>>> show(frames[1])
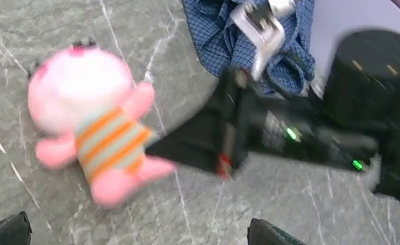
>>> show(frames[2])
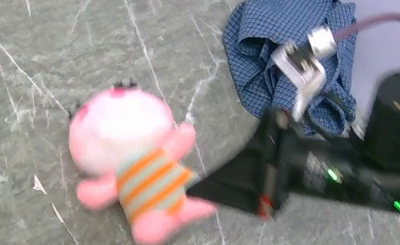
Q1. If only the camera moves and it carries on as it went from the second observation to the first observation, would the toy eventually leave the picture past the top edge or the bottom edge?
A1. The top edge.

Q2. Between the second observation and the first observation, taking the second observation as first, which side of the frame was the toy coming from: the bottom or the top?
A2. The bottom.

